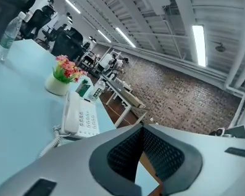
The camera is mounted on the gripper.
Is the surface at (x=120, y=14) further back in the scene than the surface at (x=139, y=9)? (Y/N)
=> Y
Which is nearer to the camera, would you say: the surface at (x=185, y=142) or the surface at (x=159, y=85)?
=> The surface at (x=185, y=142)
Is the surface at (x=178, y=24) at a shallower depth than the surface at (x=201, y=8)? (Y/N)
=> N
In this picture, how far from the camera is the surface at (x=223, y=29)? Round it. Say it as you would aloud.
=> Eighty-two centimetres
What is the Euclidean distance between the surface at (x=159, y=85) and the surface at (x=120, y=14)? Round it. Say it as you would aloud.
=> Three hundred thirty-two centimetres
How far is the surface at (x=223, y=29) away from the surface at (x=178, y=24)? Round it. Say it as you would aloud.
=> One hundred eleven centimetres
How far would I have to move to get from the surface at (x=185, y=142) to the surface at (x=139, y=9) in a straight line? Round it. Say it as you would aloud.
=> Three hundred thirty-one centimetres
